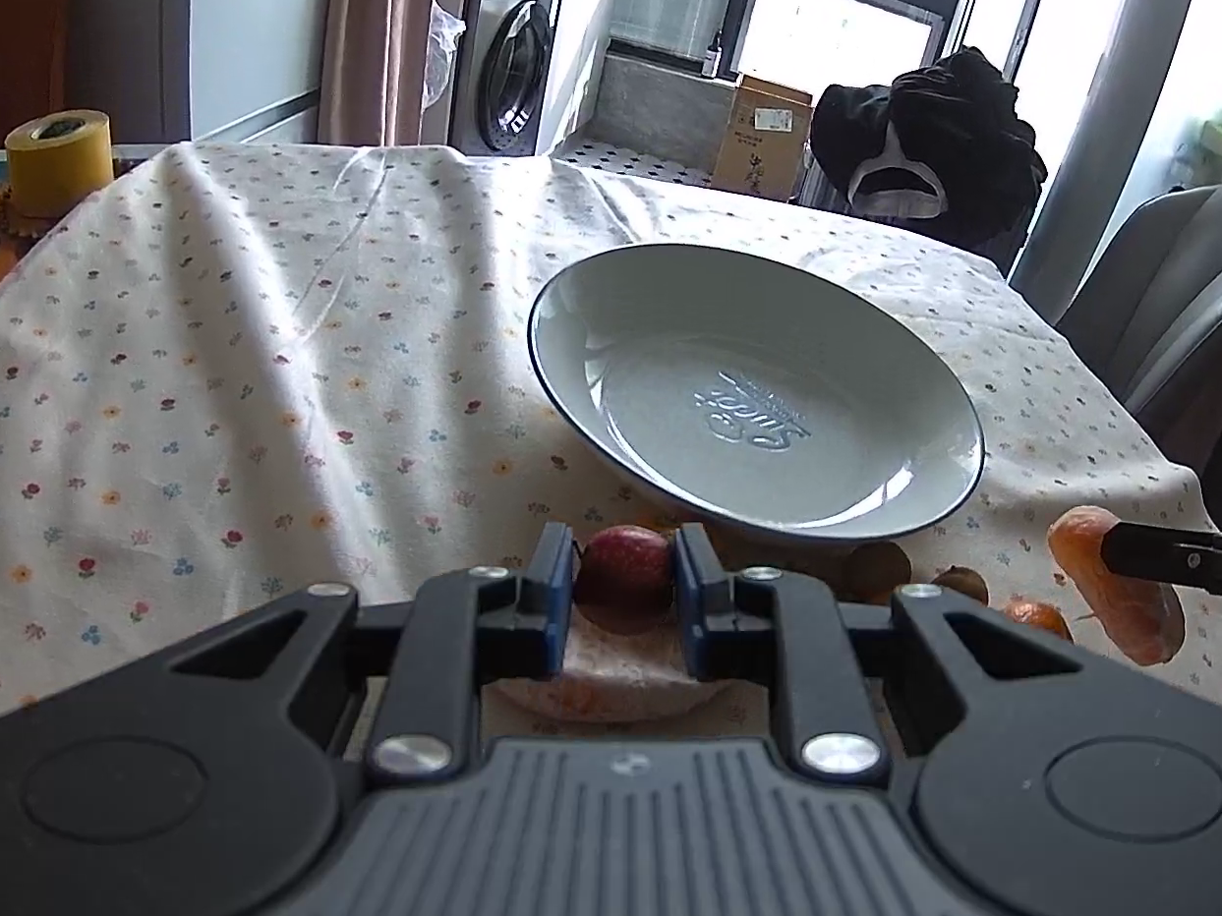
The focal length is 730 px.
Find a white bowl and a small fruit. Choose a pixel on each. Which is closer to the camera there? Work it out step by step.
White bowl: pixel (736, 382), depth ~ 34.7 cm
Small fruit: pixel (622, 592), depth ~ 12.3 cm
Comparison: 12.3 < 34.7
Closer to the camera: small fruit
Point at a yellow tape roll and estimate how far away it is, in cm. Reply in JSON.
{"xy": [59, 156], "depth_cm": 34.4}
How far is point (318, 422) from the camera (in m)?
0.264
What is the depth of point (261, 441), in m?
0.251
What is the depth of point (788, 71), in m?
2.707
